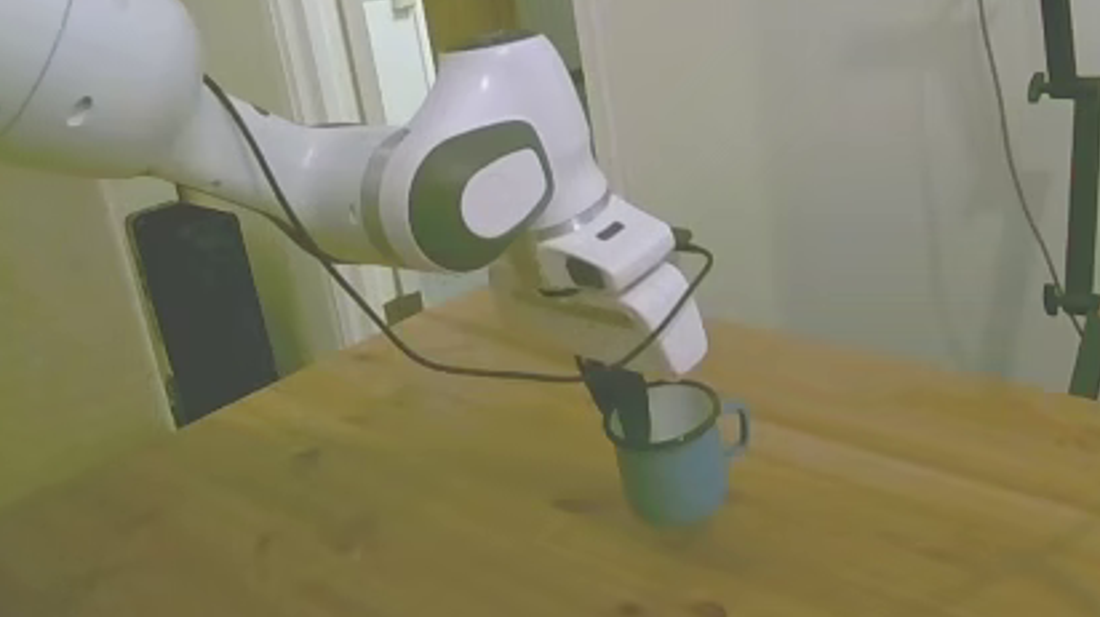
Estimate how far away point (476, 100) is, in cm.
66.4
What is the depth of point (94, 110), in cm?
46.7
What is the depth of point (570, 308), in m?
0.776
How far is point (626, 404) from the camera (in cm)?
80.2
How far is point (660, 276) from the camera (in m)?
0.718
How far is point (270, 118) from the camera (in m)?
0.668
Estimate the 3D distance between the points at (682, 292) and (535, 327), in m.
0.156
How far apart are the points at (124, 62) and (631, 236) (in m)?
0.345
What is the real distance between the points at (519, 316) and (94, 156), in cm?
40.0
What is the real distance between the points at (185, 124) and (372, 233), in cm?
15.9
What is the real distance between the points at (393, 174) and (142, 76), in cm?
17.9
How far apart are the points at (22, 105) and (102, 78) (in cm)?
3.5
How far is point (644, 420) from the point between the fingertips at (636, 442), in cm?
2.4
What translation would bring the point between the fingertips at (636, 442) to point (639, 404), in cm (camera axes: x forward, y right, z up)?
-2.2, 0.3, 3.5
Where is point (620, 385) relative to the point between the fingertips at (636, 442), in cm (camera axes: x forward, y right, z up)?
-4.5, -1.1, 5.4
